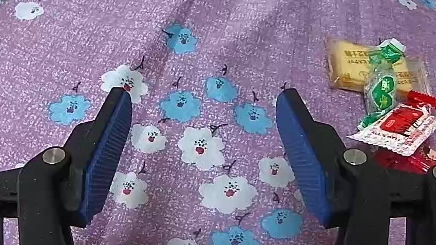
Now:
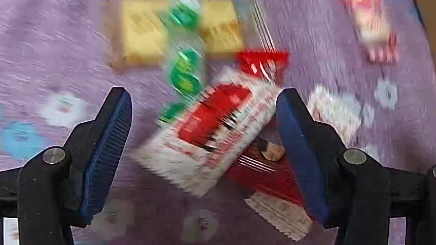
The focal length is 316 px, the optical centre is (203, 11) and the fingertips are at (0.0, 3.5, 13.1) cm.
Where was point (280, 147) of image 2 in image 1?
out of view
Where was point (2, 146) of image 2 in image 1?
[234, 118]
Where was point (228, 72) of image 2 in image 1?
[404, 102]
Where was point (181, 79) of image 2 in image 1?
[381, 96]
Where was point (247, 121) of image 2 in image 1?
[424, 127]
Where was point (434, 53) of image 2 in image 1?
out of view
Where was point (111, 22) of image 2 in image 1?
[327, 54]
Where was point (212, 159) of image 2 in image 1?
[407, 141]
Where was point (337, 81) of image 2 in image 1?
out of view
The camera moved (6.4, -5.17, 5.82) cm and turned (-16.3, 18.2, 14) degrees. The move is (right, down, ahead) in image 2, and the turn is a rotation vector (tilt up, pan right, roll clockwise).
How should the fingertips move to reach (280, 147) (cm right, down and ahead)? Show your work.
In image 1: out of view, so can't triangulate
Estimated depth: about 12.8 cm
Right of the camera: about 3.4 cm
Down from the camera: about 6.1 cm
From the fingertips = (right, down, depth) - fingertips = (3.4, 6.1, 12.8) - (0.0, 3.5, 13.1) = (3.4, 2.6, -0.3) cm
Between the fingers? no
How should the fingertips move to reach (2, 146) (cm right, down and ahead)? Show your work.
In image 1: (234, 118)
Lens distortion: too large to triangulate
Estimated depth: about 11.6 cm
Right of the camera: about -9.4 cm
Down from the camera: about 6.3 cm
From the fingertips = (right, down, depth) - fingertips = (-9.4, 6.3, 11.6) - (0.0, 3.5, 13.1) = (-9.4, 2.8, -1.5) cm
Between the fingers? no
